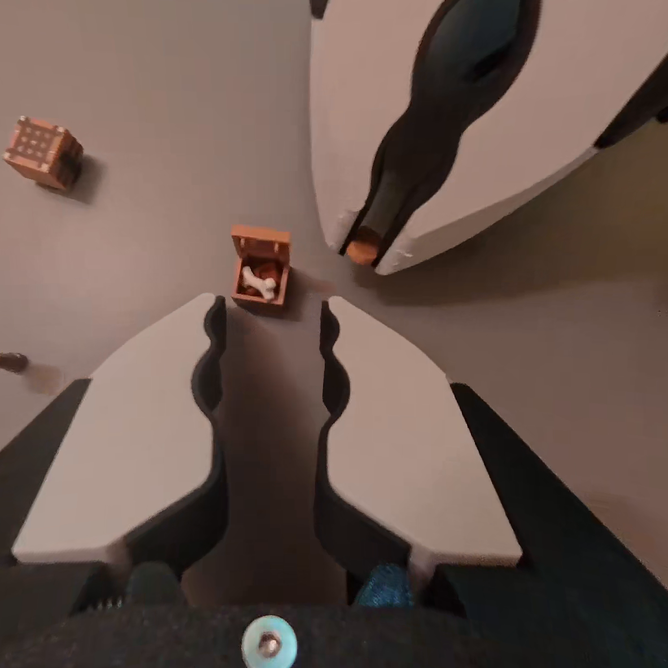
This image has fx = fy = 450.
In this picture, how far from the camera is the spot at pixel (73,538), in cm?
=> Depth: 5.9 cm.
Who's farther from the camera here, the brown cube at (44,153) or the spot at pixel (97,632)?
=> Probably the brown cube at (44,153).
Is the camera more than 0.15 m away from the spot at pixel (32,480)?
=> Nope.
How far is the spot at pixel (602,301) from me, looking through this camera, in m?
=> The camera is 0.158 m from the spot at pixel (602,301).
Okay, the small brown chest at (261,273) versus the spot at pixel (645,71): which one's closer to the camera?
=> Looks like the spot at pixel (645,71).
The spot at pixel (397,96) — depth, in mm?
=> It's 100 mm away.
